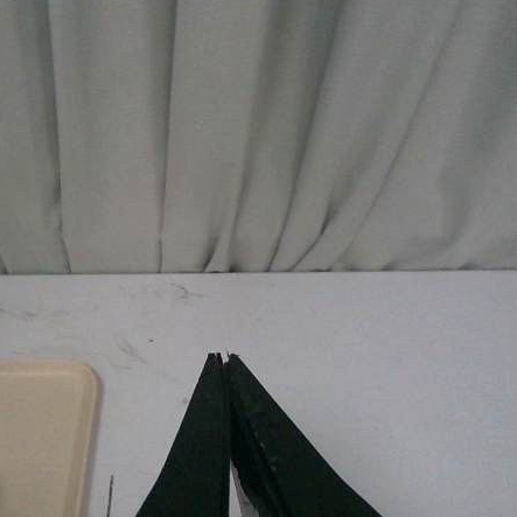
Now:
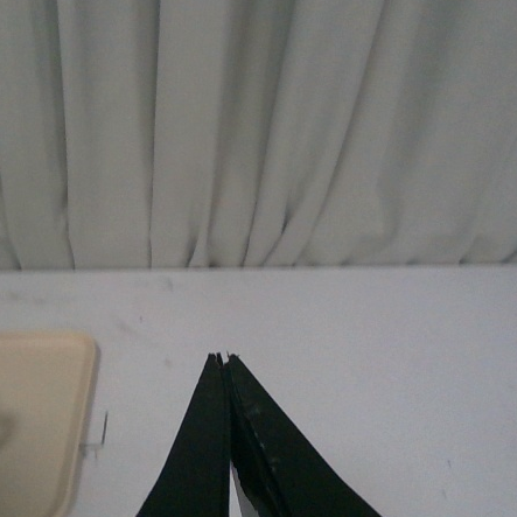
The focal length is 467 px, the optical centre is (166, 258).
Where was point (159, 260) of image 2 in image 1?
[171, 264]
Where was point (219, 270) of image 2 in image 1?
[242, 275]
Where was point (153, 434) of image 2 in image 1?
hidden
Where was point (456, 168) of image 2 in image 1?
out of view
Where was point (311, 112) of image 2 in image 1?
[371, 87]
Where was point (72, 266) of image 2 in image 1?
[68, 270]
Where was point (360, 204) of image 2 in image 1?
[417, 201]
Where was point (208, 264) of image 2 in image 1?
[229, 268]
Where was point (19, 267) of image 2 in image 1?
[4, 271]
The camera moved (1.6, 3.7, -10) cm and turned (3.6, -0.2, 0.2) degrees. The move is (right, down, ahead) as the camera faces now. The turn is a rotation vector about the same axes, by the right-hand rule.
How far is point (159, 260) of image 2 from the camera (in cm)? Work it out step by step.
In image 1: (171, 264)
Lens distortion: small
With the camera's turn undone = (171, 264) rotated by (-3.6, 0.2, -0.2) degrees = (173, 293)
Parallax in y = 293 - 260 = 33 px
Pixels from centre = 293 - 258 = 35 px
Depth = (focal length · move down - pixels from centre · move ahead) / parallax = (467 · 3.7 - 35 · (-10)) / 33 = (1727.9 - (-350)) / 33 = 2077.9 / 33 = 63.0 cm
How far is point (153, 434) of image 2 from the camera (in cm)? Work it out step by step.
In image 1: hidden, so can't triangulate
Estimated depth ≈ 40.1 cm
